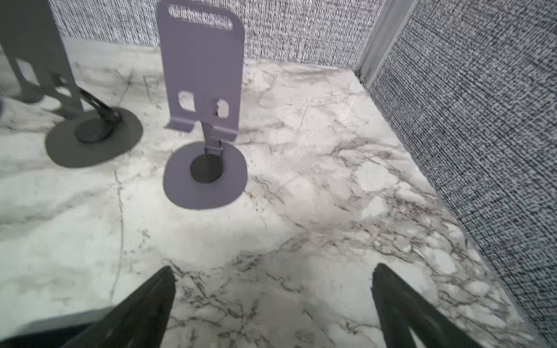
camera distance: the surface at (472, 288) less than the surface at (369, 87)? Yes
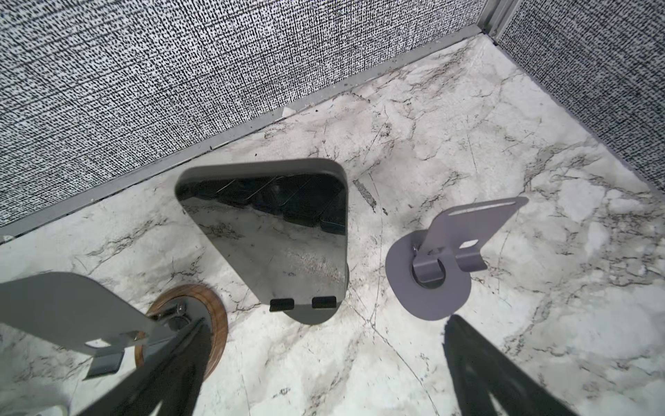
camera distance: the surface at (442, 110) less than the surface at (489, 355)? No
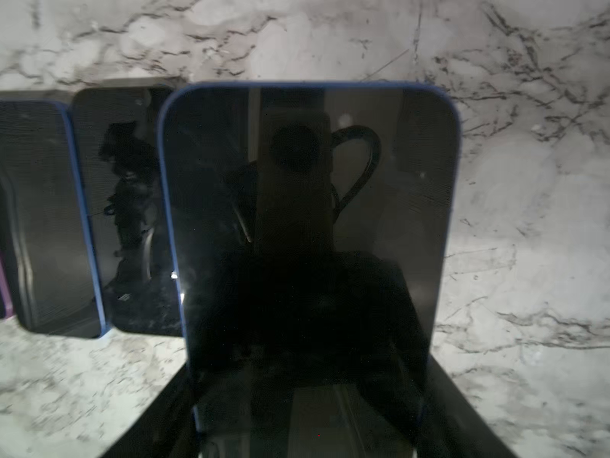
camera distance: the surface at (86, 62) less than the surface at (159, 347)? Yes
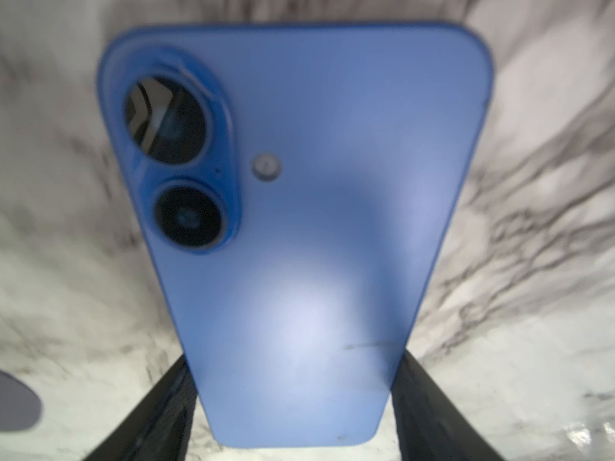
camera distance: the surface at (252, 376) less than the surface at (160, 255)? No
